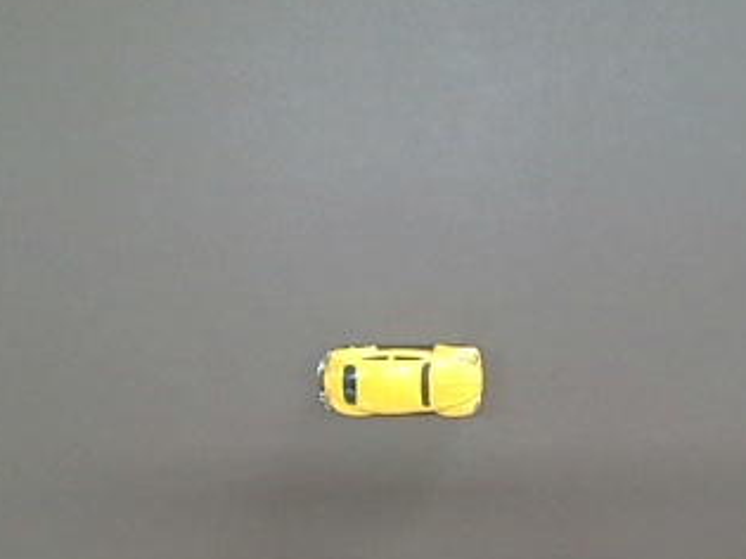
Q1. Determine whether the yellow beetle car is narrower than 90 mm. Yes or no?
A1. Yes.

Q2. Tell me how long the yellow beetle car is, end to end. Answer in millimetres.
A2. 109

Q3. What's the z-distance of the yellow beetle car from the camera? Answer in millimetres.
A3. 603

